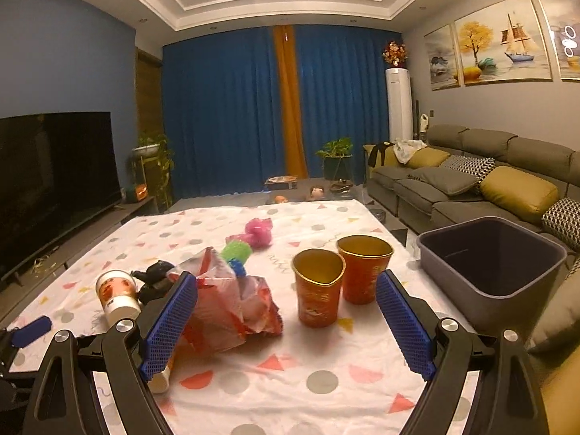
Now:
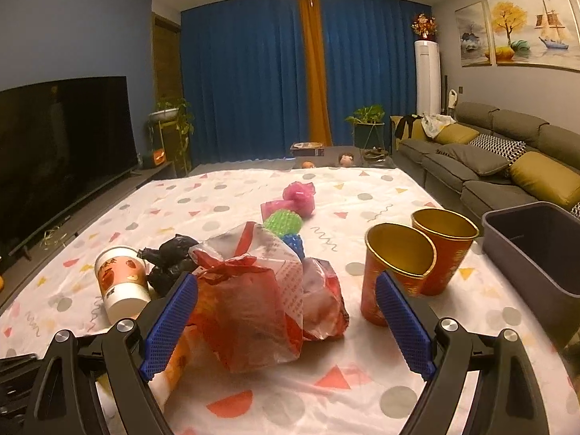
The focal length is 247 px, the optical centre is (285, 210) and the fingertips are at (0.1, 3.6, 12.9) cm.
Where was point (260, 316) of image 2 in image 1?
[216, 317]
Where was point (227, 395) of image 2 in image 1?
[195, 374]
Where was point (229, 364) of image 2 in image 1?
[199, 351]
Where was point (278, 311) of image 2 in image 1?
[227, 313]
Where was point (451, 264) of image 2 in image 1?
[371, 278]
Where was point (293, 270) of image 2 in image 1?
[231, 285]
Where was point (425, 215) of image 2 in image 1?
[348, 240]
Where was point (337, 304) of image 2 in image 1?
[267, 307]
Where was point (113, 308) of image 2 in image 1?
[113, 313]
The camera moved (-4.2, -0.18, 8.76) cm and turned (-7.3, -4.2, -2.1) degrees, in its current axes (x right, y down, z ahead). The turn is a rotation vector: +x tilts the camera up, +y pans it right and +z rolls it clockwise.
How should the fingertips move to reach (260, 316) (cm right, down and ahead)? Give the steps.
Same point in image 1: (216, 317)
Lens distortion: too large to triangulate
Depth ≈ 14.8 cm
Right of the camera ≈ -1.6 cm
Down from the camera ≈ 6.8 cm
Offset = (right, down, depth) - fingertips = (-1.6, 6.8, 14.8) - (0.1, 3.6, 12.9) = (-1.7, 3.2, 1.9) cm
Would the fingertips close on that exact spot? no
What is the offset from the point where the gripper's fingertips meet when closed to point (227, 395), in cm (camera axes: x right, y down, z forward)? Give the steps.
Same point in image 1: (195, 374)
Lens distortion: noticeable, but triangulation still works here
With the camera's turn undone = (195, 374) rotated by (7.3, 4.2, 2.1) degrees = (216, 326)
Shift in y = 326 - 395 = -69 px
Pixels from centre = 326 - 210 = 116 px
Depth = (focal length * move down - pixels from centre * move ahead) / shift = (247 * (-0.18) - 116 * 8.76) / (-69) = (-44.46 - 1016.16) / (-69) = -1060.62 / (-69) = 15.4 cm
Right of the camera ≈ -4.7 cm
Down from the camera ≈ 15.0 cm
Offset = (right, down, depth) - fingertips = (-4.7, 15.0, 15.4) - (0.1, 3.6, 12.9) = (-4.8, 11.4, 2.5) cm
Would the fingertips close on that exact spot? no
